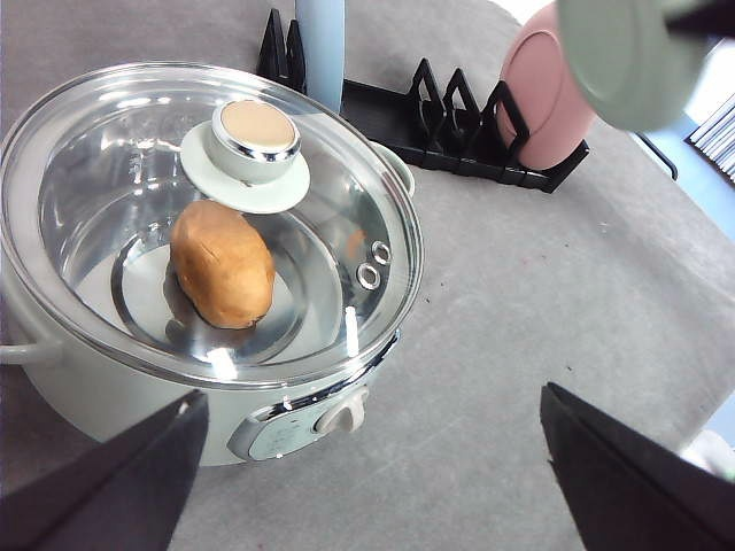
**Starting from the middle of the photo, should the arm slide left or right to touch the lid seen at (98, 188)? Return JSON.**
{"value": "left"}

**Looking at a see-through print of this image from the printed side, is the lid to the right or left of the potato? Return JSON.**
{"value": "left"}

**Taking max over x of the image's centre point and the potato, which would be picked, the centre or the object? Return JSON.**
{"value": "the centre"}

